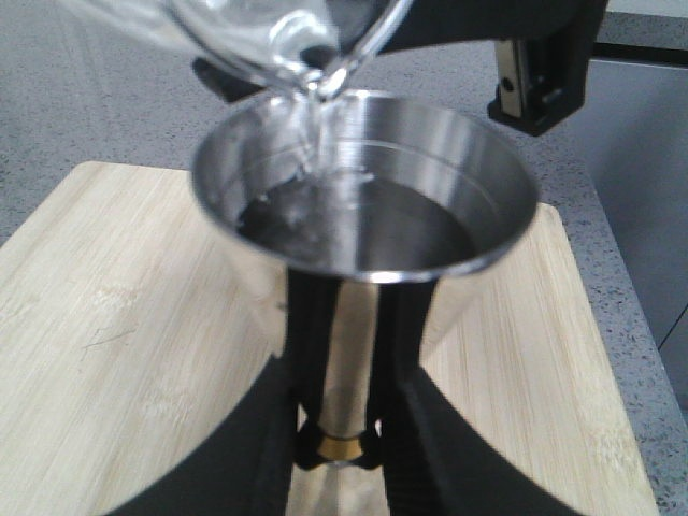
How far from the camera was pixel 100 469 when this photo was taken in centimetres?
17.5

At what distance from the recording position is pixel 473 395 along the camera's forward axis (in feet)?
0.663

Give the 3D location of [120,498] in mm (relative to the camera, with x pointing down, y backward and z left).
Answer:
(82, -168, 70)

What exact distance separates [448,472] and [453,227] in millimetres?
38

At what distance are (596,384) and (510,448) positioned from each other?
4.8cm

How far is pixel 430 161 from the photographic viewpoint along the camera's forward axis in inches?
3.49

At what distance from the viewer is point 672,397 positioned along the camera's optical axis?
0.227m

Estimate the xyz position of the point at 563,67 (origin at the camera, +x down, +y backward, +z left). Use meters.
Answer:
(-0.042, -0.134, -0.055)

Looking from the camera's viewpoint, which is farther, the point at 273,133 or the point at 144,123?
the point at 144,123

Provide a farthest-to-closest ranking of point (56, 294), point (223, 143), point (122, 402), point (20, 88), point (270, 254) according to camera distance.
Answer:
point (20, 88) → point (56, 294) → point (122, 402) → point (223, 143) → point (270, 254)

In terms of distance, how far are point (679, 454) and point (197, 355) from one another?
192 millimetres

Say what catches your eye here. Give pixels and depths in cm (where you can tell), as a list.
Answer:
- steel jigger (366,205): 9.4 cm
- gold band (342,445)

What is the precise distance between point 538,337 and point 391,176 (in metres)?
0.161

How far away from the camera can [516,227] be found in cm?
7.2

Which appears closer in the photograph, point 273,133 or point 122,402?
point 273,133

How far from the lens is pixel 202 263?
0.251 m

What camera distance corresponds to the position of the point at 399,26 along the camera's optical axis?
98 mm

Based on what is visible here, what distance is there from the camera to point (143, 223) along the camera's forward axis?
0.271 m
